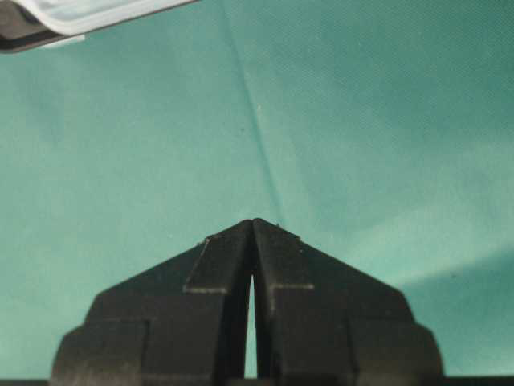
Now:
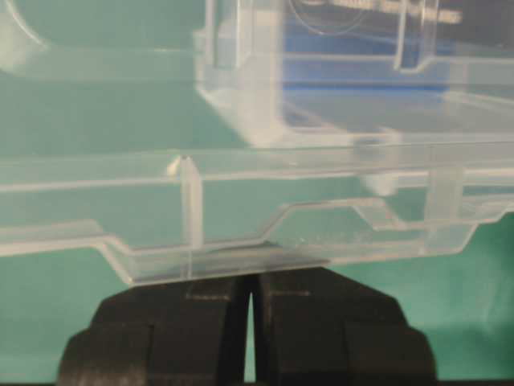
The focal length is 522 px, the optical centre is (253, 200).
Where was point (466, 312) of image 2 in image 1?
[477, 194]
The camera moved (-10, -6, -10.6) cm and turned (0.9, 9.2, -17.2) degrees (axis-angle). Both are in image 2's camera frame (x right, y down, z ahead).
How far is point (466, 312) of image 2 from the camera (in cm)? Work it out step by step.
Match in image 1: (477, 194)
Lens distortion: small
Without the rotation = (477, 194) rotated by (-0.9, -9.2, 17.2) degrees = (376, 253)
Shift in x = 376 - 466 = -90 px
Pixels from centre = 376 - 253 = 123 px
Depth = (focal length * move right - pixels from centre * move ahead) / shift = (522 * (-10) - 123 * (-10.6)) / (-90) = (-5220 - (-1303.8)) / (-90) = -3916.2 / (-90) = 43.5 cm
